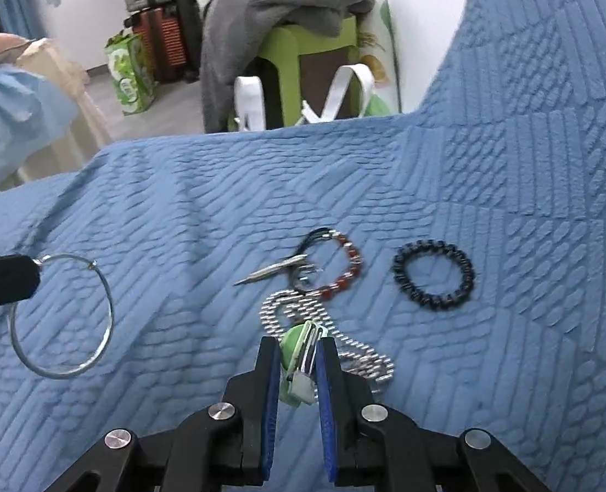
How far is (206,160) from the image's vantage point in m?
0.294

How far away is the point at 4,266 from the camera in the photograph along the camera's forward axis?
9.5 cm

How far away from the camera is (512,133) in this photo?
174mm

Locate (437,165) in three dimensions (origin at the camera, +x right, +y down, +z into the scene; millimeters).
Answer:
(106, -64, 246)

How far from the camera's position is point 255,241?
23.1 cm

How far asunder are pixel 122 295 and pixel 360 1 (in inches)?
28.29

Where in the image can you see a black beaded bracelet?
(431,275)

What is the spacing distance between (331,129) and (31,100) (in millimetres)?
652

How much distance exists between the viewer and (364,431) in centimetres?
7.2

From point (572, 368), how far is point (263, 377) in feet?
0.477

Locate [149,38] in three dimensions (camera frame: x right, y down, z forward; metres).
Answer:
(-0.719, -1.001, 1.259)

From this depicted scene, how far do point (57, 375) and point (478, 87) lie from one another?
34.5 cm

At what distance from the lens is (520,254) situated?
0.548 feet

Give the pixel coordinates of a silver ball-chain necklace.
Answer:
[292, 310]

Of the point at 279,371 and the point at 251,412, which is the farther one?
the point at 279,371

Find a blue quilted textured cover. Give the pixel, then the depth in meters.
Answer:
(571,278), 0.128 meters

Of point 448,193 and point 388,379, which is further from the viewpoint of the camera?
point 448,193

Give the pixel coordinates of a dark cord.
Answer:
[340, 267]

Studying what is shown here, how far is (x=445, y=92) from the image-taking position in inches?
9.46

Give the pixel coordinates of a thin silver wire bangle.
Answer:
(62, 315)

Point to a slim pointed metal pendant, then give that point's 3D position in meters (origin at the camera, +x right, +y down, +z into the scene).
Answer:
(269, 270), at (-0.021, 0.015, 0.213)

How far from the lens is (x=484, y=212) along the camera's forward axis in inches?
7.86
